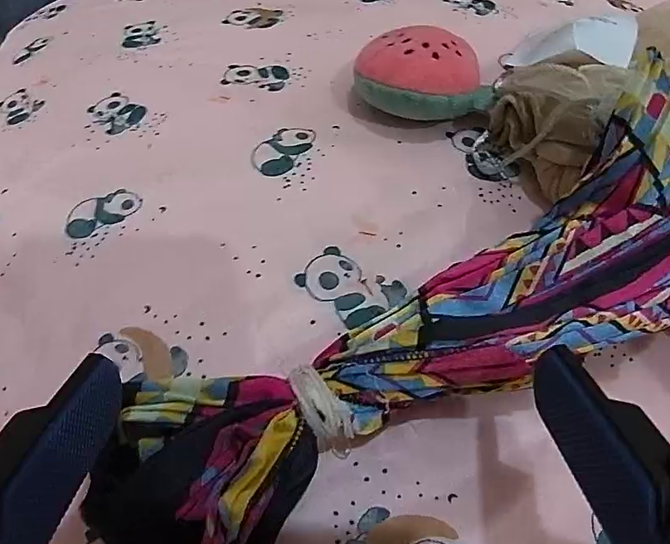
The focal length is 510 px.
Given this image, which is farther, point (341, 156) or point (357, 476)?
point (341, 156)

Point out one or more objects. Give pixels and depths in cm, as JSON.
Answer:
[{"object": "multicoloured patterned cloth", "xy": [487, 313], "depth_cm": 13.4}, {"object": "whole watermelon toy", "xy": [413, 75], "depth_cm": 19.4}, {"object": "panda tablecloth", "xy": [155, 180], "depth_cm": 20.3}]

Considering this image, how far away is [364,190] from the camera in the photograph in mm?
199

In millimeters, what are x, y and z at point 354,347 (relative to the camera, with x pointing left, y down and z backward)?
(-5, 20, -135)

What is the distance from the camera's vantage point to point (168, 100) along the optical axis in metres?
0.24

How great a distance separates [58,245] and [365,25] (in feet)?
0.69

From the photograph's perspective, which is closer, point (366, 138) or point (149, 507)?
point (149, 507)

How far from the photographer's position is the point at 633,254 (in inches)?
4.95

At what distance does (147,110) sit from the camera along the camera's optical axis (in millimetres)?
233

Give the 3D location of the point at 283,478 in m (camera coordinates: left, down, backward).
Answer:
(0.013, 0.052, -0.120)

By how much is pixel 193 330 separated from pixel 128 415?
0.153ft

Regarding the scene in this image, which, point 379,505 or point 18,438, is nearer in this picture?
point 18,438

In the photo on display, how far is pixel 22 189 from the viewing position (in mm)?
201

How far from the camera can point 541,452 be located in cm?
14.0

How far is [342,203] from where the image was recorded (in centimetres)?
19.5

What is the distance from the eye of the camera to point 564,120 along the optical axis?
0.581 feet

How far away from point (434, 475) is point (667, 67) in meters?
0.18

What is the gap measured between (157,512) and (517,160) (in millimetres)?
189
